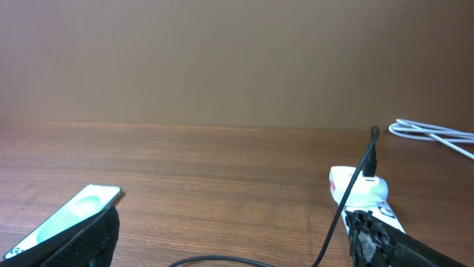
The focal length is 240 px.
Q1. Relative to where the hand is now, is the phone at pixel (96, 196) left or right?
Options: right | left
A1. left

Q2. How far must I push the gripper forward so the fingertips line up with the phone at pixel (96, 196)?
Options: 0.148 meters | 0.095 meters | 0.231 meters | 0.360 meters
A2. 0.231 meters

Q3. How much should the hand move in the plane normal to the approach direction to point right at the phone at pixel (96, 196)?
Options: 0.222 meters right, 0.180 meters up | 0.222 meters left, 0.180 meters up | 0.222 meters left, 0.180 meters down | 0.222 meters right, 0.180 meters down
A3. 0.222 meters left, 0.180 meters down

